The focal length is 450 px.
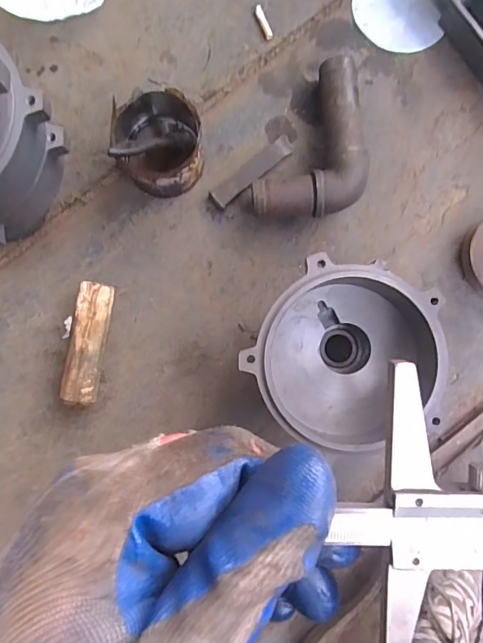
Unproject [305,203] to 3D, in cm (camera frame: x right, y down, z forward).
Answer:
(7.7, -14.1, 53.9)

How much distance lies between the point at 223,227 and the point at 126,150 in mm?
149

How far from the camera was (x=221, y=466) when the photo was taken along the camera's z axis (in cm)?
13.3

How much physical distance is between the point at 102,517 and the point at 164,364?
45.7cm

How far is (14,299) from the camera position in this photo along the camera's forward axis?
579 mm

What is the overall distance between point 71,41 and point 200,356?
45.8cm

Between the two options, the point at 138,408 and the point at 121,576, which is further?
the point at 138,408

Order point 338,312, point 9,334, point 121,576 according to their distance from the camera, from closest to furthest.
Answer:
point 121,576 → point 338,312 → point 9,334

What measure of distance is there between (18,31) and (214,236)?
396 mm

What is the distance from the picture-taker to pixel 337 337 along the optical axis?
21.87 inches

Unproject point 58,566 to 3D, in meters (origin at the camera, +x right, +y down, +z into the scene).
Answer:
(-0.048, 0.064, 0.118)

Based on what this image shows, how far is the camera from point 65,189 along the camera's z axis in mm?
588

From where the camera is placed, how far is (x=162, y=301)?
57.9 cm

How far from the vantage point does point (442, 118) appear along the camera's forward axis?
1.962 feet

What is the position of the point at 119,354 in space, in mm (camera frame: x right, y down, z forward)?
(-154, 41, 570)

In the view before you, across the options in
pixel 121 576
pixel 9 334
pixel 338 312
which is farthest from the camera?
pixel 9 334

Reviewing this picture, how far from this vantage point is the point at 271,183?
54.0cm

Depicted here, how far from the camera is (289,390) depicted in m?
0.516

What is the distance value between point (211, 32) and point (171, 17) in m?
0.059

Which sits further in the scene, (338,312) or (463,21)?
(463,21)

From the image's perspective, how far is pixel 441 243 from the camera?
23.06 inches

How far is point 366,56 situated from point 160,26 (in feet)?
0.915

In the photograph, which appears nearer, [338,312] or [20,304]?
[338,312]
